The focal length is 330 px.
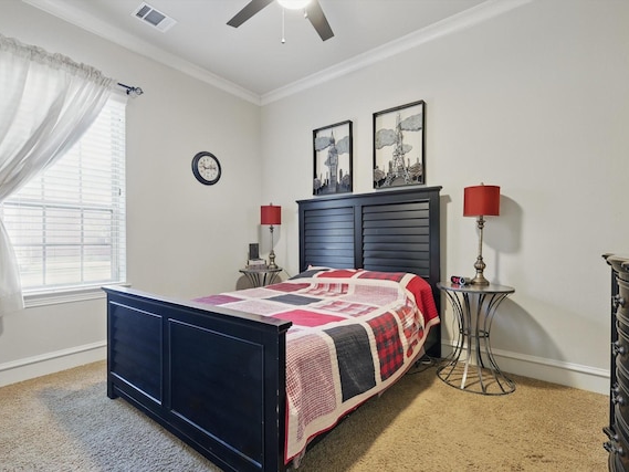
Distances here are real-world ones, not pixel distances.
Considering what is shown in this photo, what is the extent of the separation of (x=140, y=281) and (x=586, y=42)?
4.05m

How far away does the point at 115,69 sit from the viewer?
9.45ft

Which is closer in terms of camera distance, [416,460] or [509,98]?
[416,460]

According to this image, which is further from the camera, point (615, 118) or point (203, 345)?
point (615, 118)

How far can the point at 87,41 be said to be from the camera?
8.83ft

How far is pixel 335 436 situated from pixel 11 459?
1585 millimetres

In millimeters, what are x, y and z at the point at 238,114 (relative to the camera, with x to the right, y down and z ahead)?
(-955, -1512, 4020)

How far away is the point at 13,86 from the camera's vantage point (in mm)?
2215

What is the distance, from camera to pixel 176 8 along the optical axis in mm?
2587

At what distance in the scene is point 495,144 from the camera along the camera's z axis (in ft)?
8.74

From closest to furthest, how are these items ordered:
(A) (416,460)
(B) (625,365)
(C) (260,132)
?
1. (B) (625,365)
2. (A) (416,460)
3. (C) (260,132)

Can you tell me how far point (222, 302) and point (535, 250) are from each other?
235cm

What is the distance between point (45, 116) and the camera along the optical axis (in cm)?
236

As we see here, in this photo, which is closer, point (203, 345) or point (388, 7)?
point (203, 345)

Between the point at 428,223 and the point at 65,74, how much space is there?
3205 millimetres

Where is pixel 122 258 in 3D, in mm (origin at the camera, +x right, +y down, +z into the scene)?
(-1793, 207, 2972)

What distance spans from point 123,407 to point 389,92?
11.1ft

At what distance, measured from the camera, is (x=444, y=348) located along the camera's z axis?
290cm

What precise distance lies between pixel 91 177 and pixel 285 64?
223cm

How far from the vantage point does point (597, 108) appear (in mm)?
2292

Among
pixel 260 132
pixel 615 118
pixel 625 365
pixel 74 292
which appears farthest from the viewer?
pixel 260 132

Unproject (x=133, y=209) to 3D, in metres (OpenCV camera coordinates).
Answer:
(-1.71, -0.25, 3.01)

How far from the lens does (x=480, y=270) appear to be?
2520 millimetres
